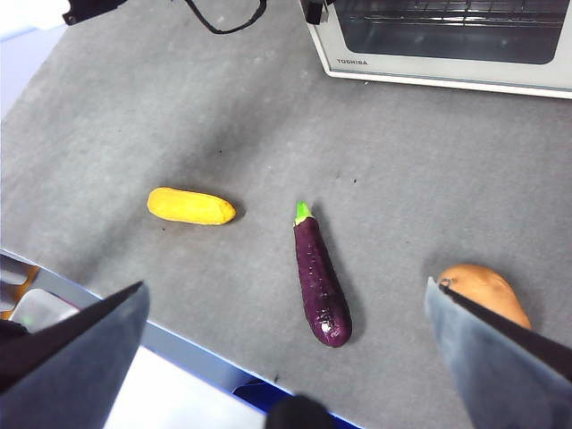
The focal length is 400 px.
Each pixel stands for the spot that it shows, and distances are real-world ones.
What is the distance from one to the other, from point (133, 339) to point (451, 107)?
481mm

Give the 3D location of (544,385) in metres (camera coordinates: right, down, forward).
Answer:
(0.050, 0.035, 0.081)

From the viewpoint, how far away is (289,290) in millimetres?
473

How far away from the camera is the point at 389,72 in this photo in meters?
0.504

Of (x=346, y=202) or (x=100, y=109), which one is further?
(x=100, y=109)

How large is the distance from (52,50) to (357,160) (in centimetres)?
75.9

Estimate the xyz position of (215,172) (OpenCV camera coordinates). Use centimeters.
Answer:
(-11.2, -5.8, 58.1)

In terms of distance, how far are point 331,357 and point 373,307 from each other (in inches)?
2.69

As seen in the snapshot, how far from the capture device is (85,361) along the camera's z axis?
91mm

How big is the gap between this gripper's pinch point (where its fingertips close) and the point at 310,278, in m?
0.303

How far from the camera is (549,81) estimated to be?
42.1 cm

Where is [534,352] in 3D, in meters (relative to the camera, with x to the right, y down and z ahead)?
(0.052, 0.030, 0.088)

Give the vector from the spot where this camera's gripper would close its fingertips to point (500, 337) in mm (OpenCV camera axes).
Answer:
(49, 3, -39)

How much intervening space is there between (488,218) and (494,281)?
0.094m

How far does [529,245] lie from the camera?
40.5 centimetres

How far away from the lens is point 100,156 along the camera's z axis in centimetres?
67.8

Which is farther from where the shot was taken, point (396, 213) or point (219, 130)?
point (219, 130)

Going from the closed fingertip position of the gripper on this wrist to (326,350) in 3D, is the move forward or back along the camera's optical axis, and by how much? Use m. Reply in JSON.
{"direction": "forward", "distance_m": 0.297}

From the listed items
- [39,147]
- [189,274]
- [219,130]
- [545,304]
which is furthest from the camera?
[39,147]

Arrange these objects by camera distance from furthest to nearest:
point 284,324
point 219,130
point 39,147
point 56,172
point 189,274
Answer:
point 39,147
point 56,172
point 219,130
point 189,274
point 284,324

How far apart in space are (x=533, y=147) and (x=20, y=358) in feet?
1.618

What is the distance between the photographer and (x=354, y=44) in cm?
48.4

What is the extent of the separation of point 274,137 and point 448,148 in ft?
0.760

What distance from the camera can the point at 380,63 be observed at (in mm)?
495

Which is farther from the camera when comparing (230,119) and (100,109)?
(100,109)

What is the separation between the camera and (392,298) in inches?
16.92

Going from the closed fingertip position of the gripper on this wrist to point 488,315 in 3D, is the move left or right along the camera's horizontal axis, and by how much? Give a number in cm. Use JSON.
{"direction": "right", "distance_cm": 5.2}
